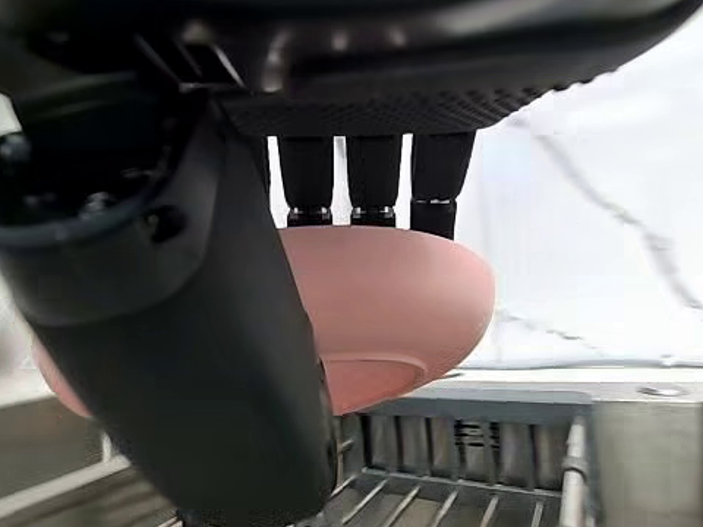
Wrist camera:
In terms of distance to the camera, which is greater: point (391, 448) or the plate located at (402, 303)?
point (391, 448)

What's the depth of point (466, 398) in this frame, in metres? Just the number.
0.327

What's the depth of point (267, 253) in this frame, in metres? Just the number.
0.061

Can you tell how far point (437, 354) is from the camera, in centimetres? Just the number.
13.7

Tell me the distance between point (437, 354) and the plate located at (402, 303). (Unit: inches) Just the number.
1.0

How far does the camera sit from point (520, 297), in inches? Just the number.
18.3

